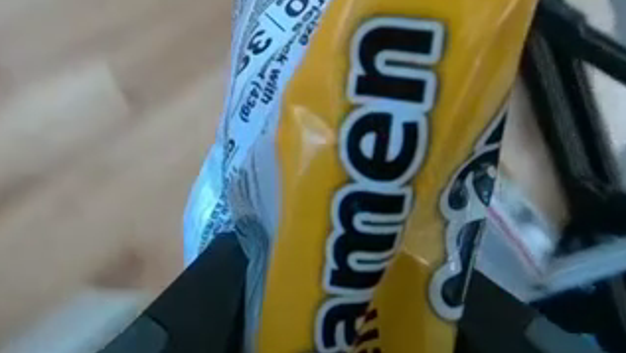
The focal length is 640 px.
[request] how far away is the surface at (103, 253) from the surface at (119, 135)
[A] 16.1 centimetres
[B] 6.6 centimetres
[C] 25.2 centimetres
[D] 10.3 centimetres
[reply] B
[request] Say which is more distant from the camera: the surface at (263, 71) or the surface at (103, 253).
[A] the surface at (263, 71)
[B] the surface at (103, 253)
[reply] B
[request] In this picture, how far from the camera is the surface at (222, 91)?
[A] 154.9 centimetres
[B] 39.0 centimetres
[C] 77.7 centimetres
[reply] B
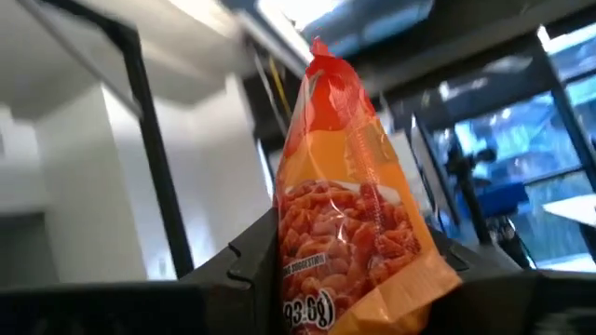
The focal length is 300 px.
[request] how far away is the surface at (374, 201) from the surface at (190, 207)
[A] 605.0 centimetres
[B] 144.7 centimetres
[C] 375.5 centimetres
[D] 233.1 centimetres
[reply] C
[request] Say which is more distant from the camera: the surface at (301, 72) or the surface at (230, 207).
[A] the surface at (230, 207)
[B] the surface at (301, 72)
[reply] A
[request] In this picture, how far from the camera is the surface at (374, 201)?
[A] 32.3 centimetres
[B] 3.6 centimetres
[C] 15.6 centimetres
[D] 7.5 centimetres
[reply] D
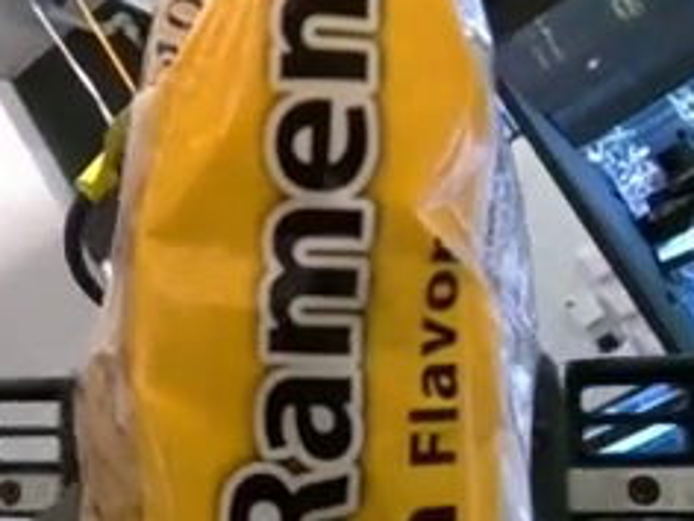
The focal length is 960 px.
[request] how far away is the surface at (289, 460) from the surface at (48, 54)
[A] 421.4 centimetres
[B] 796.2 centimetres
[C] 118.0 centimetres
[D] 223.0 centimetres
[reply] A
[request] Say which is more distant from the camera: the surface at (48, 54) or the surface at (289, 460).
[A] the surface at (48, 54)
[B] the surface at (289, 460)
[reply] A
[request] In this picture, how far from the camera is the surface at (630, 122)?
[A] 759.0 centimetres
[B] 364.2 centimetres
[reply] B
